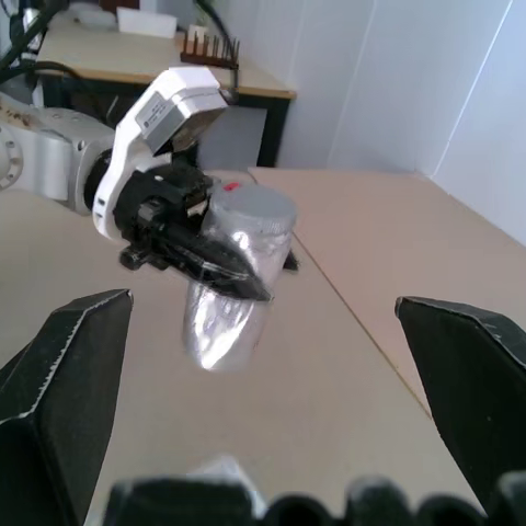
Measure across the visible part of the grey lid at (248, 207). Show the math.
Physical span ≈ 4.8 cm
Opposite edges: (211, 204), (296, 212)
Span in pixels = √((296 − 211)² + (212 − 204)²) = 85 px
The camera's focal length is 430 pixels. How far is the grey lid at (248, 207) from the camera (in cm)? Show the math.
Depth = focal length × physical span ÷ span in pixels = 430 × 4.8 ÷ 85 = 24.3 cm
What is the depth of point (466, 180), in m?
0.768
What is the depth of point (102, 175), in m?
0.279
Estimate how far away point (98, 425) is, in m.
0.077
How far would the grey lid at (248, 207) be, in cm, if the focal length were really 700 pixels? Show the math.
Depth = focal length × physical span ÷ span in pixels = 700 × 4.8 ÷ 85 = 39.5 cm
